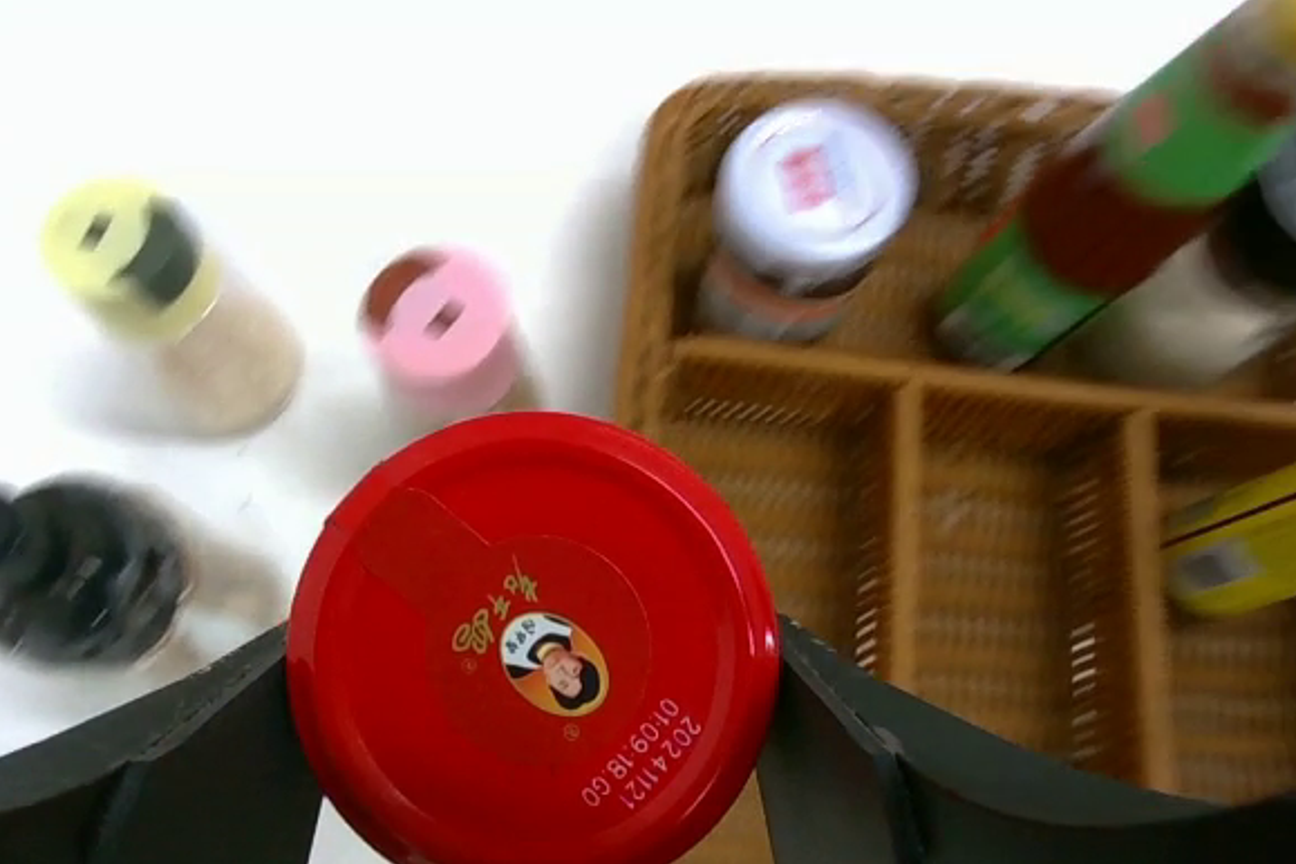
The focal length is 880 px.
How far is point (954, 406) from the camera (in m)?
0.330
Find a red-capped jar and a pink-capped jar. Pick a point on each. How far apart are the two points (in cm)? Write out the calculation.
Red-capped jar: pixel (533, 643), depth ≈ 11.7 cm
Pink-capped jar: pixel (439, 323), depth ≈ 27.6 cm
Difference in the image plane ≈ 8.9 cm
Depth difference = 27.6 - 11.7 = 15.9 cm
Straight-line distance = √(difference in the image plane² + depth difference²) = √(8.9² + 15.9²) = 18.2 cm
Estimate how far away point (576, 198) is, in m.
0.408
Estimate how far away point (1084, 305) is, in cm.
29.9
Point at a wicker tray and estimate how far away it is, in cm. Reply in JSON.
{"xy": [952, 520], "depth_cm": 35.8}
